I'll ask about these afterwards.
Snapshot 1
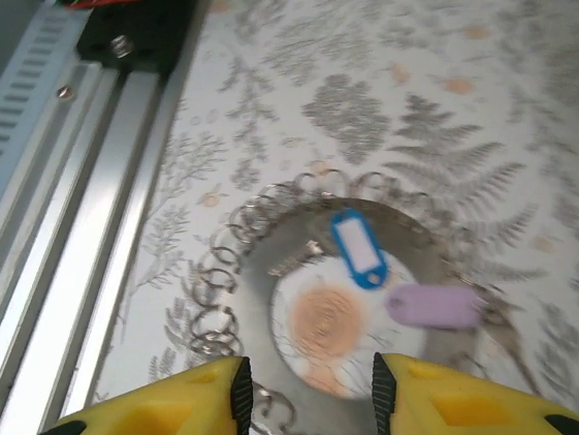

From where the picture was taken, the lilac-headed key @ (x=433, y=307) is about 22.0 cm away.
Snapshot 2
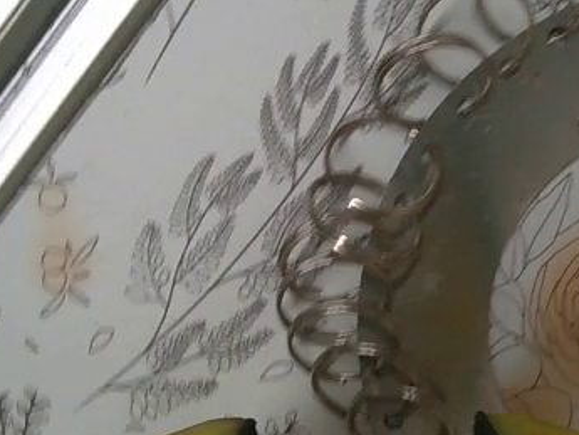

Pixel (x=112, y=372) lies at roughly 14.2 cm from the camera.
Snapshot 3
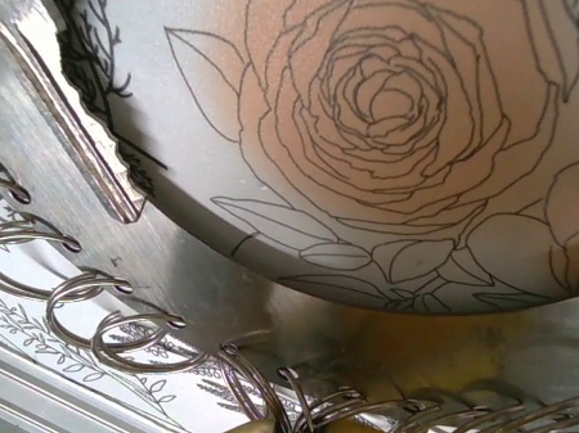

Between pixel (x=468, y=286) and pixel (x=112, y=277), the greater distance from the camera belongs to pixel (x=112, y=277).
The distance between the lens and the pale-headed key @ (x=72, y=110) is 7.0 cm.
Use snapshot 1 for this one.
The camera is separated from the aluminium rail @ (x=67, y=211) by 25.1 cm.
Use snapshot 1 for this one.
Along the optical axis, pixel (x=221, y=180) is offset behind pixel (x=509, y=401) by 19.2 cm.
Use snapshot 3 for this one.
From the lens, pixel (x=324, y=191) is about 6.9 cm away.
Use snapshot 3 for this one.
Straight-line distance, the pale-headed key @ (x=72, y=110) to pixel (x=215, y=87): 2.2 cm.
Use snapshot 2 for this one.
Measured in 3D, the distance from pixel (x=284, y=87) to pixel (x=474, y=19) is 4.1 cm.
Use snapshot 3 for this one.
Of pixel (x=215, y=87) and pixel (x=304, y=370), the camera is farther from pixel (x=304, y=370).
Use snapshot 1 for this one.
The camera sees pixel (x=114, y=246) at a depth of 24.1 cm.
